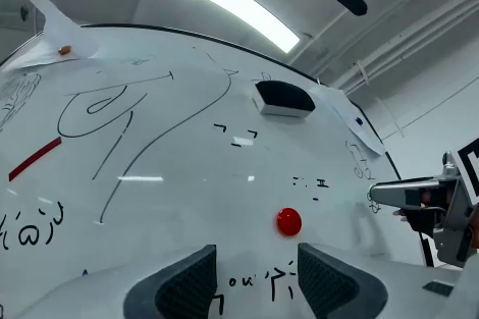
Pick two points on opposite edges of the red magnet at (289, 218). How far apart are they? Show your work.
Actual size ≈ 2.9 cm
Edge pixels: (289, 208), (289, 235)
Size in the image = 235 − 208 = 27 px
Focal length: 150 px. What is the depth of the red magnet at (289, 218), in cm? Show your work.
Depth = focal length × actual size / size in the image = 150 × 2.9 / 27 = 16.1 cm
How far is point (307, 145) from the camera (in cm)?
24.9
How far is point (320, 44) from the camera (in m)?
1.728
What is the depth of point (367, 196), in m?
0.259
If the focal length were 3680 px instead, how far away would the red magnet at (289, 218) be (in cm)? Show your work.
Depth = focal length × actual size / size in the image = 3680 × 2.9 / 27 = 395.3 cm
